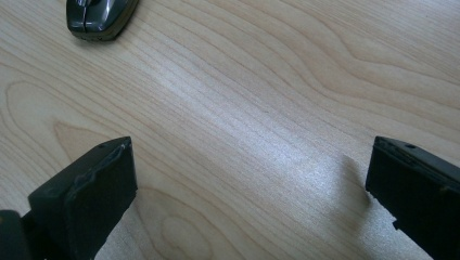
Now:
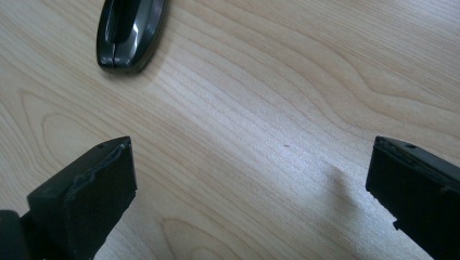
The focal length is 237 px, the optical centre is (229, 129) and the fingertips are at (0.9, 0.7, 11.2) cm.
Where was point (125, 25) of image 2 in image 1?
out of view
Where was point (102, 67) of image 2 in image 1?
[73, 32]
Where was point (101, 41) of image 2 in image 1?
[71, 4]
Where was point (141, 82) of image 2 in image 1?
[115, 50]
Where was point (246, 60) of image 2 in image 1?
[226, 27]
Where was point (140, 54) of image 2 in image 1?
[113, 19]
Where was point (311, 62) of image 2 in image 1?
[293, 29]
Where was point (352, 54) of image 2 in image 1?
[334, 22]
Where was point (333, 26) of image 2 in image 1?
out of view
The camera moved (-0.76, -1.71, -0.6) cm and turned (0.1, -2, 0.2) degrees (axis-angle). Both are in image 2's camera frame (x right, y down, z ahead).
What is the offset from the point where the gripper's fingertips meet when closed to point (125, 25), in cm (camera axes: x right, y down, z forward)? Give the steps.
Match in image 1: out of view, so can't triangulate
Depth by eye ≈ 14.2 cm
Right of the camera = (x - centre x) * depth / focal length = (125 - 229) * 14.2 / 237 = -6.2 cm
Down from the camera = (y - centre y) * depth / focal length = (25 - 129) * 14.2 / 237 = -6.2 cm
From the fingertips = (right, down, depth) - fingertips = (-6.2, -6.2, 14.2) - (0.9, 0.7, 11.2) = (-7.1, -6.9, 3.0) cm
Between the fingers? no
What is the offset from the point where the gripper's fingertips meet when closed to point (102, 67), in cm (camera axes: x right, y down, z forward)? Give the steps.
Match in image 1: (73, 32)
Lens distortion: small
Without the rotation = (73, 32) rotated by (-0.1, 2, -0.2) degrees = (84, 35)
Shift in y = 35 - 67 = -32 px
Pixels from centre = 35 - 129 = -94 px
Depth = (focal length * move down - pixels from centre * move ahead) / shift = (237 * (-1.71) - (-94) * (-0.6)) / (-32) = (-405.27 - 56.4) / (-32) = -461.67 / (-32) = 14.4 cm
Right of the camera = (x - centre x) * depth / focal length = (102 - 229) * 14.4 / 237 = -7.7 cm
Down from the camera = (y - centre y) * depth / focal length = (67 - 129) * 14.4 / 237 = -3.8 cm
From the fingertips = (right, down, depth) - fingertips = (-7.7, -3.8, 14.4) - (0.9, 0.7, 11.2) = (-8.6, -4.5, 3.2) cm
Between the fingers? no
